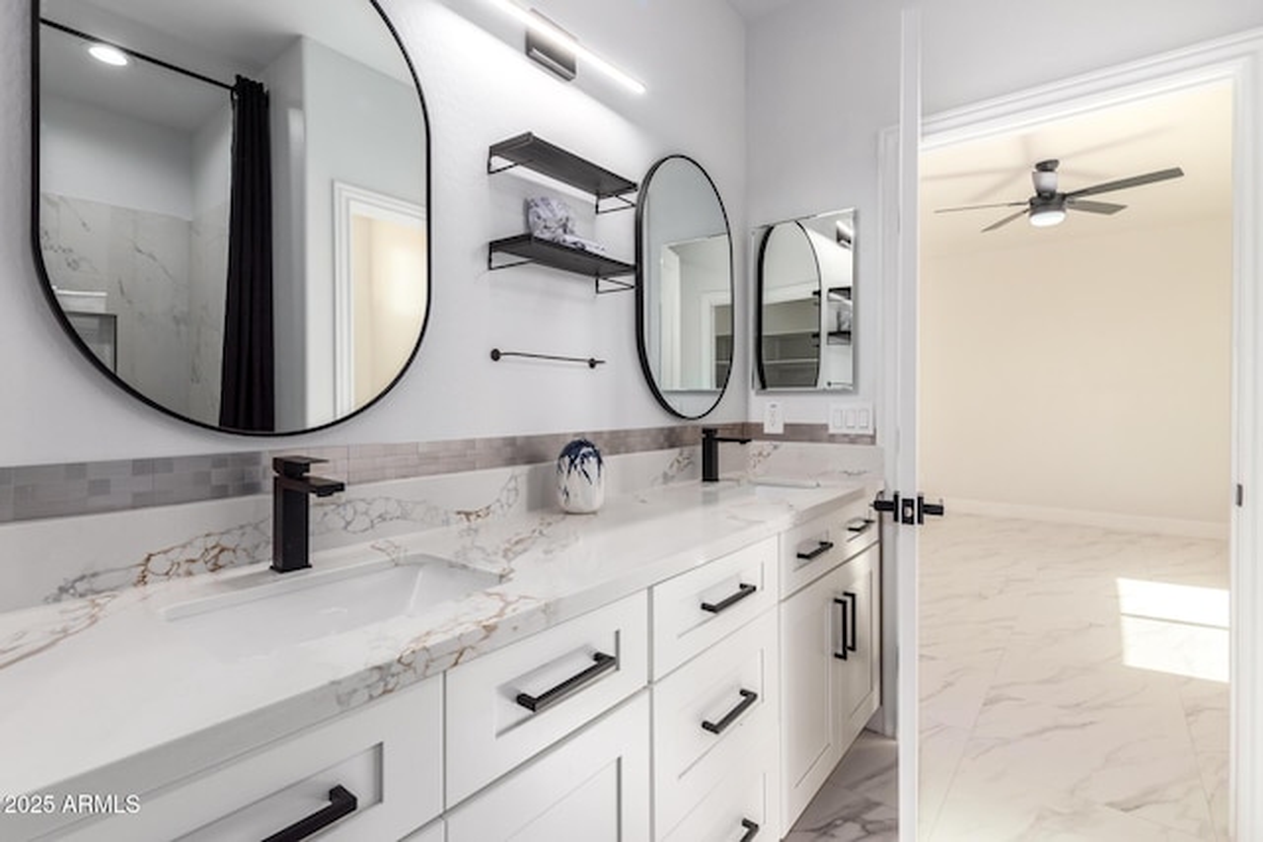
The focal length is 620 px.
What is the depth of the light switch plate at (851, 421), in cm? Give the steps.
Edges: (827, 421), (874, 421)
Actual size ≈ 17.0 cm
Size in pixels = 874 − 827 = 47 px
Distance from the camera = focal length × actual size / size in pixels = 620 × 17.0 / 47 = 224.3 cm
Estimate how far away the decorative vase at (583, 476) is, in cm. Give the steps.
Edges: (580, 438), (580, 514)
Actual size ≈ 19.1 cm
Size in pixels = 514 − 438 = 76 px
Distance from the camera = focal length × actual size / size in pixels = 620 × 19.1 / 76 = 155.8 cm
